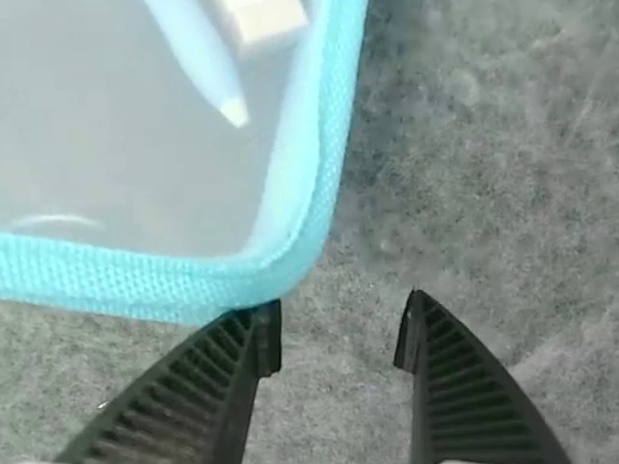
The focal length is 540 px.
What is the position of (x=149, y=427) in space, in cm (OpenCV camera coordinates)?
(-2.5, 3.1, 8.8)

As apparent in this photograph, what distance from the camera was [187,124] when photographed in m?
0.160

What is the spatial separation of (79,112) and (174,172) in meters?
0.032

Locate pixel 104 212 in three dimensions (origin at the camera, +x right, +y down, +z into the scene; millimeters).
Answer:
(-62, -6, 165)

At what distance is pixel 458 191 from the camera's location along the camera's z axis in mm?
166

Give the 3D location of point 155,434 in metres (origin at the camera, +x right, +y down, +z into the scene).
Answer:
(-0.024, 0.032, 0.086)

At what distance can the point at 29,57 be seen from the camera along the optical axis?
6.11 inches

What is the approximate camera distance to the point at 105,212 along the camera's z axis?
16.5 centimetres

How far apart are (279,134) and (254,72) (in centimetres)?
1.9

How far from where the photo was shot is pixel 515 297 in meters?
0.174

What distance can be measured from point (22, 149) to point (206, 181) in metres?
0.054

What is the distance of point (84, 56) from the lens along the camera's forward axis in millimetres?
156

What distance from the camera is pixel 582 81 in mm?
160

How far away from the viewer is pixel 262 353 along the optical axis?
0.119 m

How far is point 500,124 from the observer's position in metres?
0.162

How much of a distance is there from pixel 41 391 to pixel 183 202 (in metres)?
0.078

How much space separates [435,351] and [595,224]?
0.305 ft

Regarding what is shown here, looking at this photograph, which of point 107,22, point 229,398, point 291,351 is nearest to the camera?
point 229,398

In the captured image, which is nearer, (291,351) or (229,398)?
(229,398)

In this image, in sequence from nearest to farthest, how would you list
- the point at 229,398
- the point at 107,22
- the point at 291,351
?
the point at 229,398 → the point at 107,22 → the point at 291,351

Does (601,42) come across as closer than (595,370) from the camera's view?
Yes

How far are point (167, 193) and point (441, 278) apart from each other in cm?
9.0
